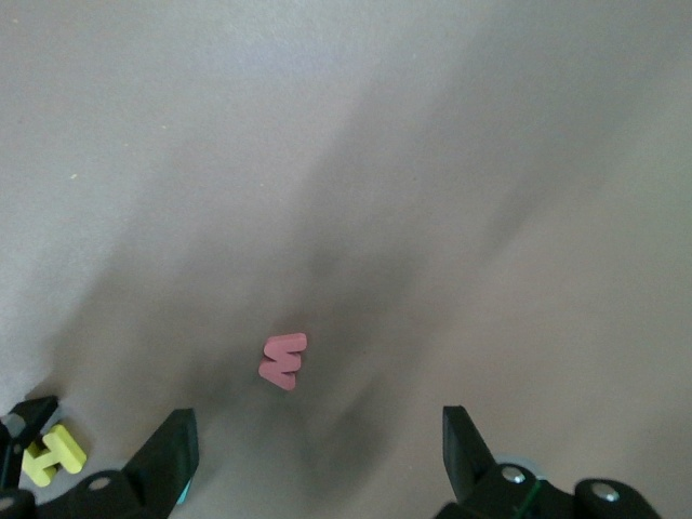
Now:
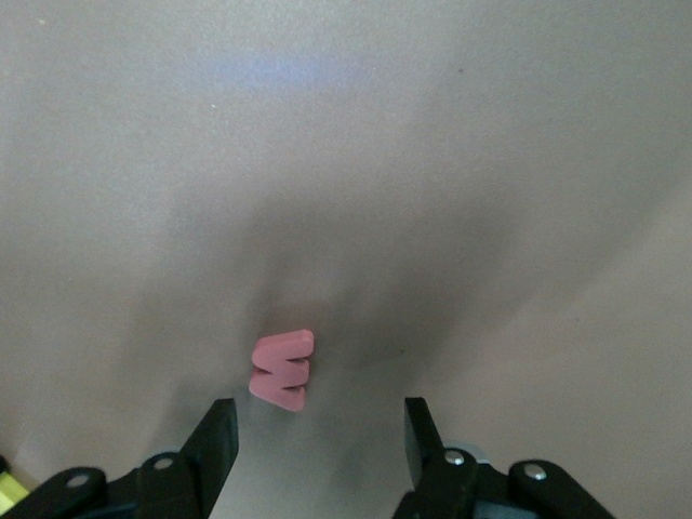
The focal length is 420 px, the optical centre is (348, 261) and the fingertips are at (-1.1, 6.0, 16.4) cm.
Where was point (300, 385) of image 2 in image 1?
[293, 371]
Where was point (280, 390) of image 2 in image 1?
[280, 374]
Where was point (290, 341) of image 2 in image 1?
[290, 339]
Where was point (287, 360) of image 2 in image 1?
[287, 353]
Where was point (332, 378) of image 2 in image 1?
[317, 368]
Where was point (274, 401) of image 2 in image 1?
[275, 382]
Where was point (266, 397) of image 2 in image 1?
[270, 378]
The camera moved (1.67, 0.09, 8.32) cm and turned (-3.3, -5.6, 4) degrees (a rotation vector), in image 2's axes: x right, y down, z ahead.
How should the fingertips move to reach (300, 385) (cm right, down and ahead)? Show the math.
Match in image 1: (293, 371)
Lens distortion: small
Corrected for the turn = (293, 371) rotated by (3.3, 5.6, -4) degrees = (342, 347)
Disparity in x = 342 - 300 = 42 px
Pixels from centre = 342 - 348 = -6 px
Depth = (focal length × move right - pixels from centre × move ahead) / disparity = (420 × 1.67 - (-6) × 8.32) / 42 = (701.4 - (-49.92)) / 42 = 751.32 / 42 = 17.9 cm
Right of the camera = (x - centre x) × depth / focal length = (300 - 348) × 17.9 / 420 = -2.0 cm
Down from the camera = (y - centre y) × depth / focal length = (385 - 261) × 17.9 / 420 = 5.3 cm
From the fingertips = (right, down, depth) - fingertips = (-2.0, 5.3, 17.9) - (-1.1, 6.0, 16.4) = (-0.9, -0.7, 1.5) cm
Between the fingers? no
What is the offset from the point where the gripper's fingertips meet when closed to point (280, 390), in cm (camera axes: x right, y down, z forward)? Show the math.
Match in image 1: (280, 374)
Lens distortion: small
Corrected for the turn = (280, 374) rotated by (3.3, 5.6, -4) degrees = (329, 350)
Disparity in x = 329 - 280 = 49 px
Pixels from centre = 329 - 348 = -19 px
Depth = (focal length × move right - pixels from centre × move ahead) / disparity = (420 × 1.67 - (-19) × 8.32) / 49 = (701.4 - (-158.08)) / 49 = 859.48 / 49 = 17.5 cm
Right of the camera = (x - centre x) × depth / focal length = (280 - 348) × 17.5 / 420 = -2.8 cm
Down from the camera = (y - centre y) × depth / focal length = (390 - 261) × 17.5 / 420 = 5.4 cm
From the fingertips = (right, down, depth) - fingertips = (-2.8, 5.4, 17.5) - (-1.1, 6.0, 16.4) = (-1.7, -0.6, 1.1) cm
Between the fingers? maybe
